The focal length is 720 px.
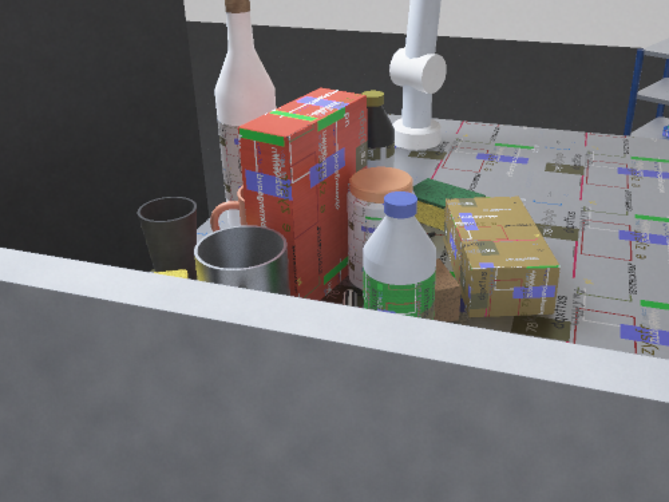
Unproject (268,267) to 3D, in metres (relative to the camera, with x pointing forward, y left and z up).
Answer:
(0.679, 0.062, -0.015)

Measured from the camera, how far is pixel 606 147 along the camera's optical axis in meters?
1.201

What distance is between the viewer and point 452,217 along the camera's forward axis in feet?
2.802

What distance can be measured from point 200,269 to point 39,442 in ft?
1.280

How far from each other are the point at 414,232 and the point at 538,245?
0.212m

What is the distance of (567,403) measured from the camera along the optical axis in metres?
0.208

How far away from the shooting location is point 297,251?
0.749 m

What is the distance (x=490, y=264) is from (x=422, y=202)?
225 mm

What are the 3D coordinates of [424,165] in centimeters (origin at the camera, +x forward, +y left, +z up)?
(115.4, -14.7, 13.9)

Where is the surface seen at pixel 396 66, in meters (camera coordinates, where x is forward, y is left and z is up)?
(1.171, -0.103, 0.306)

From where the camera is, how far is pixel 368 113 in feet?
3.117

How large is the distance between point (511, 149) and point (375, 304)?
63.9 centimetres

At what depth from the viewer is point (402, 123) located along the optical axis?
1.228 metres

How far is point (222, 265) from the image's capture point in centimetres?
75.5

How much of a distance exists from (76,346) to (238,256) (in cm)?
49.3

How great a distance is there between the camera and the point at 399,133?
1206 millimetres

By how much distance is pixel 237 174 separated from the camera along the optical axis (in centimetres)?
93.0

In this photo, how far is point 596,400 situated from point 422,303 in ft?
1.509
